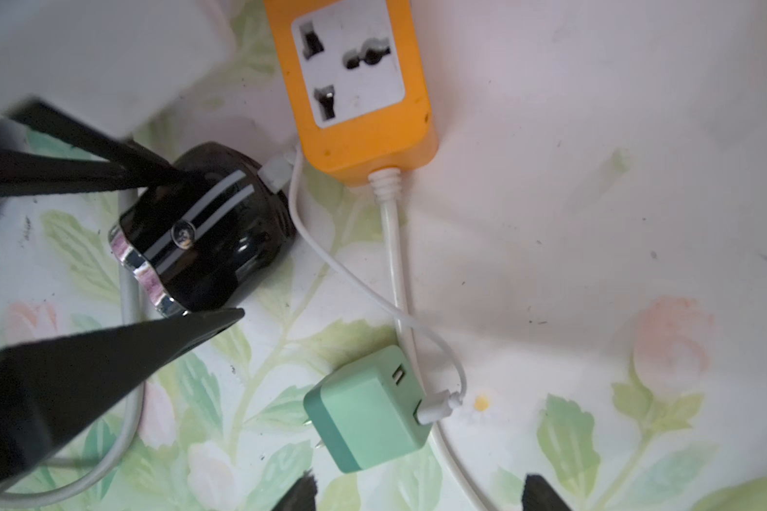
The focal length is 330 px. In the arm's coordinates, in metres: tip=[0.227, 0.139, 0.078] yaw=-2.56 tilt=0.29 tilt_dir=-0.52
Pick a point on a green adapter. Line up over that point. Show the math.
Green adapter: pixel (366, 408)
Where the gripper would land: (435, 410)
Offset right in the image ~ -0.029 m
Offset up in the image ~ 0.001 m
Image right, in the arm's axes = (cos(yaw), sin(yaw)) = (cos(-2.56), sin(-2.56)) = (-0.836, -0.549)
Image up, in the arm's axes = (-sin(yaw), cos(yaw)) = (0.549, -0.836)
Move = offset right * image right + offset up * image up = -0.029 * (-0.836, -0.549) + 0.001 * (0.549, -0.836) = (0.025, 0.015) m
Target = tip + move = (0.227, 0.139) + (0.025, 0.015) = (0.252, 0.154) m
Length of the move = sqrt(0.025**2 + 0.015**2) = 0.029 m
Lined up before the move (within 0.02 m)? 0.029 >= 0.02, so no
